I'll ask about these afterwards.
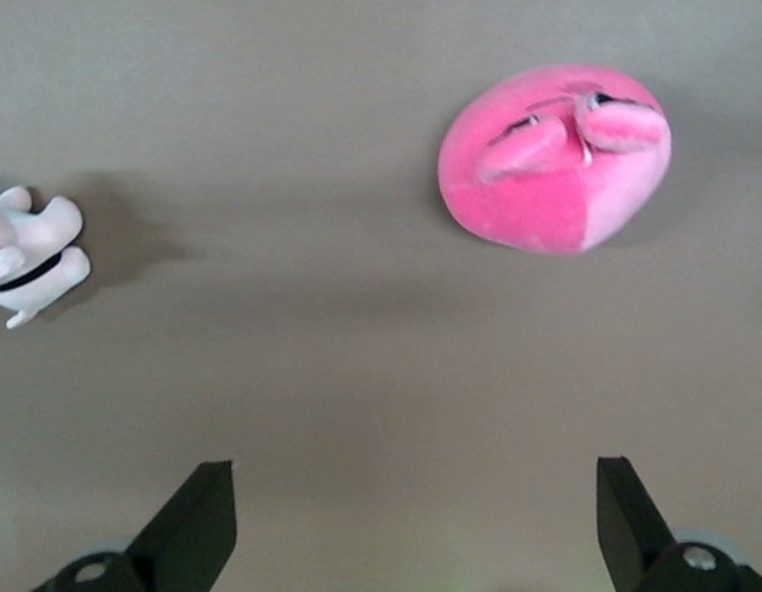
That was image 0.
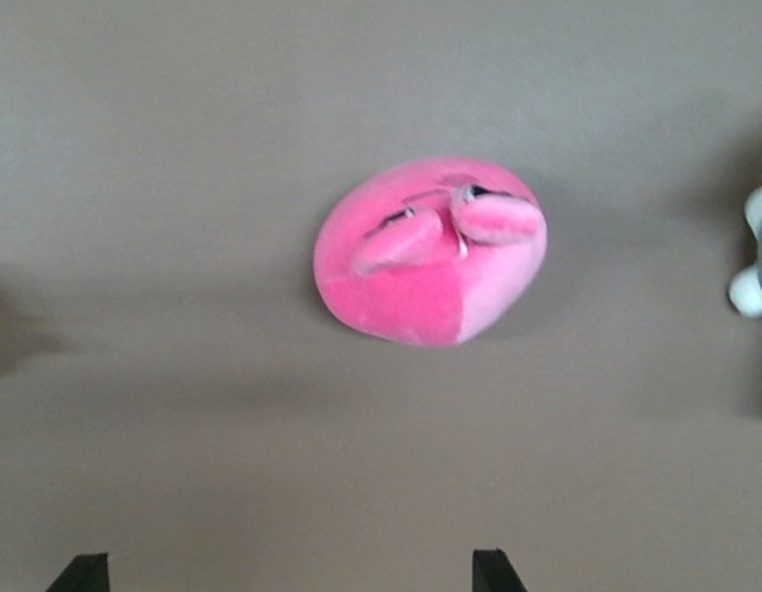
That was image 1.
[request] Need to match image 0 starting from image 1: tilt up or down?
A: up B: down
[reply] B
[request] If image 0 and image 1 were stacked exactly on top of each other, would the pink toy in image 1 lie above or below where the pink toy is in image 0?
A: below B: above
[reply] A
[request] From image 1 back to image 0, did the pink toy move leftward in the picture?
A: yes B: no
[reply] B
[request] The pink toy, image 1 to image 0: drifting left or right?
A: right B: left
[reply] A
